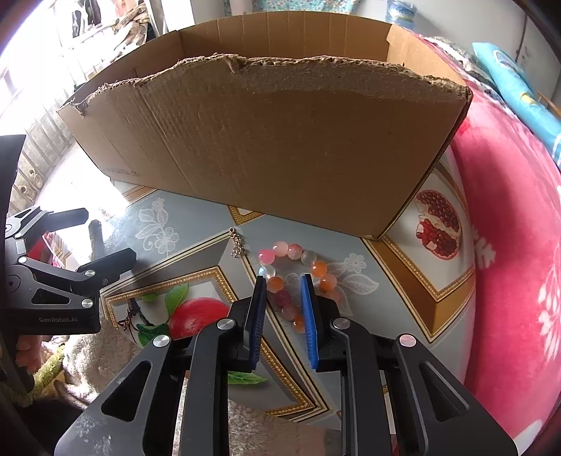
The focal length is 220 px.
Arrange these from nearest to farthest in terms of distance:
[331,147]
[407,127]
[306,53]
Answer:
[407,127] → [331,147] → [306,53]

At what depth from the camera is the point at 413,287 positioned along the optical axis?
12.3 cm

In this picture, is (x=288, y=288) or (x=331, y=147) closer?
(x=331, y=147)

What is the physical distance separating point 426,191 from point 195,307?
20.1 cm

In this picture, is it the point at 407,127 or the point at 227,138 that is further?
the point at 227,138

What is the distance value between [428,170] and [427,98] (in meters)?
0.035

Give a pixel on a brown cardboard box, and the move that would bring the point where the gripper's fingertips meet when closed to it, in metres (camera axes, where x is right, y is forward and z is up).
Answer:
(274,140), offset (-0.007, -0.041, 0.076)

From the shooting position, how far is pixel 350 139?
0.076 metres

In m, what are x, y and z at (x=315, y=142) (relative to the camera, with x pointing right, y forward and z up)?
(0.012, 0.083, 0.036)

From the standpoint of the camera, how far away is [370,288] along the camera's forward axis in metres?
0.126

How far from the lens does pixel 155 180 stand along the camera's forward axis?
6.17 inches

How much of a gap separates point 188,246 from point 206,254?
17 mm

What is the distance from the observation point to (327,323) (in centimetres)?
8.0

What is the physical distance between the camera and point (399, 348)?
60 millimetres

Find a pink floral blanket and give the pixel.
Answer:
[519,246]

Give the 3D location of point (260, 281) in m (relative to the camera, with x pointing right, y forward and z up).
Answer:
(-0.014, 0.110, -0.026)

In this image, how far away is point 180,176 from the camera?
0.454 feet

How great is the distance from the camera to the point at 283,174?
4.25 inches

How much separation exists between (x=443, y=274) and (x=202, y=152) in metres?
0.177
